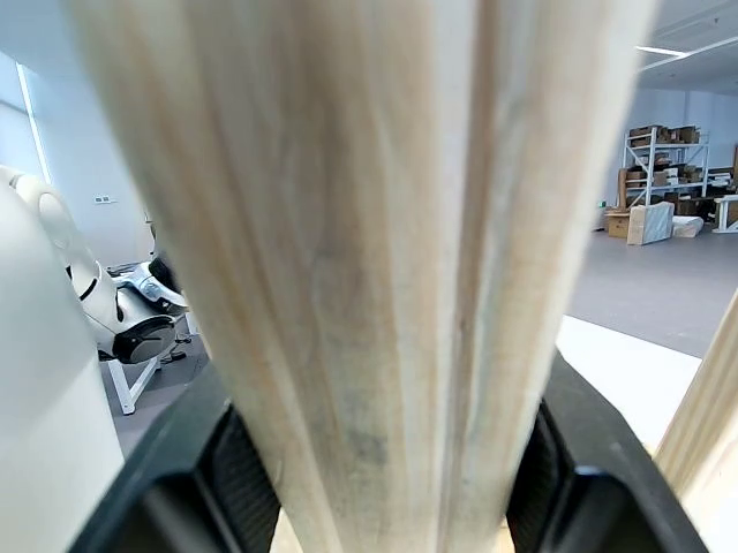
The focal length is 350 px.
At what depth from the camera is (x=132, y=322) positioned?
1.250 feet

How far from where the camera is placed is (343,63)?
0.035 meters

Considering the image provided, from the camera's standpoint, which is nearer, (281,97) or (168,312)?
(281,97)

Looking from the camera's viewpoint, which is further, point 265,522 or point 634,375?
point 634,375

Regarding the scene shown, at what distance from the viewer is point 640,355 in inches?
21.25

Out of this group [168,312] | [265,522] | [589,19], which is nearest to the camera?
[589,19]

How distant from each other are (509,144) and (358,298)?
2.5cm

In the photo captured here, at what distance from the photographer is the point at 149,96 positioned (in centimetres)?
3.6

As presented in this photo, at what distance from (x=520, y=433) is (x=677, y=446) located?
153mm

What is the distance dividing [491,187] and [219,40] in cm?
3.1

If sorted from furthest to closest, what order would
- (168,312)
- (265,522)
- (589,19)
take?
1. (168,312)
2. (265,522)
3. (589,19)

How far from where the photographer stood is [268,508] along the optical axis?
0.215ft

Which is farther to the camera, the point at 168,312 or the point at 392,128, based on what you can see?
the point at 168,312

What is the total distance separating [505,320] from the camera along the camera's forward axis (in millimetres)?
48

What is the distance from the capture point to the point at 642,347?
562 millimetres

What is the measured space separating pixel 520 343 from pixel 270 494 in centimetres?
5.4

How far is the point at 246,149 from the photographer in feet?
0.126

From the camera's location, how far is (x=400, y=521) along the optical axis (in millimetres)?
65

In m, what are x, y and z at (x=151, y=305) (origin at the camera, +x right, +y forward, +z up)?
(-0.269, 0.406, -0.016)

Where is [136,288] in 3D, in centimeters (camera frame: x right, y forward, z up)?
(-28.1, 39.9, 0.4)

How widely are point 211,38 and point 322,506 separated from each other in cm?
7.2

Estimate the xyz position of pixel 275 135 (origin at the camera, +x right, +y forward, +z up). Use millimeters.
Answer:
(-12, 38, 17)
